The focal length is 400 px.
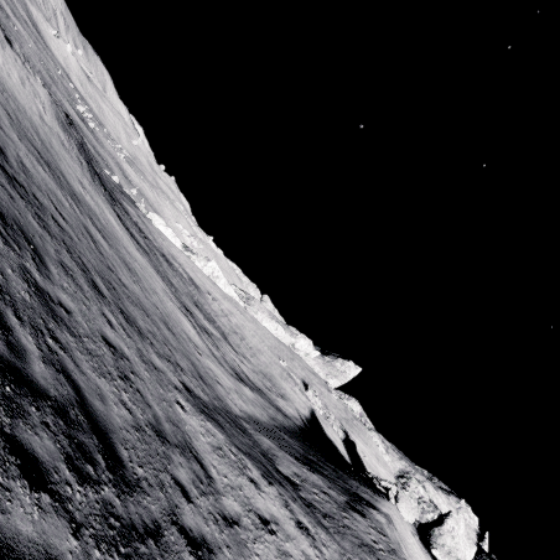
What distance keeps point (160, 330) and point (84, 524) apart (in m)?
9.89

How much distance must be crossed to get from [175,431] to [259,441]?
707 centimetres

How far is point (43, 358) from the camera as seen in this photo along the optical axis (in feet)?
16.5

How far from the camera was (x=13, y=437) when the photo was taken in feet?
11.4

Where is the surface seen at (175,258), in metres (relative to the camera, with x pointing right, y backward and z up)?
(-8.67, -31.78, 1.74)

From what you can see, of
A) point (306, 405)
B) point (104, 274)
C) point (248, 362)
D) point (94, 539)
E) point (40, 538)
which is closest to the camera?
point (40, 538)

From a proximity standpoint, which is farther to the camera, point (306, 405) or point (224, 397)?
point (306, 405)

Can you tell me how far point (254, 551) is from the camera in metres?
8.39

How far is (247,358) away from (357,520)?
15.6m

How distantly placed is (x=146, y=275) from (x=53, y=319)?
11706 mm

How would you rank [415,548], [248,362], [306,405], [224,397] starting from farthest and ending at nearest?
[306,405], [248,362], [415,548], [224,397]

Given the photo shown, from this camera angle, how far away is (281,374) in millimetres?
35261

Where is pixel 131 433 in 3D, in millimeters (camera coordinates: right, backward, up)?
(-2499, -6433, -2561)

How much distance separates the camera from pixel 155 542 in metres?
5.00

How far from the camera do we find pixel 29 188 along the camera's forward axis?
9.56m

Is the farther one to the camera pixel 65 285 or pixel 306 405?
pixel 306 405

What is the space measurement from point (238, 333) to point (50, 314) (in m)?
26.8

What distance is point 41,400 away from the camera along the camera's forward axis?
171 inches

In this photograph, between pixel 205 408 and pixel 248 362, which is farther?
pixel 248 362

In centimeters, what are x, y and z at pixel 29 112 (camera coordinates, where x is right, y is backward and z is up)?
(-1037, -1565, 689)

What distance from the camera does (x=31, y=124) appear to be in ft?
48.7

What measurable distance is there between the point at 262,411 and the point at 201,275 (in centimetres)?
1914

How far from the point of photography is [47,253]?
796cm
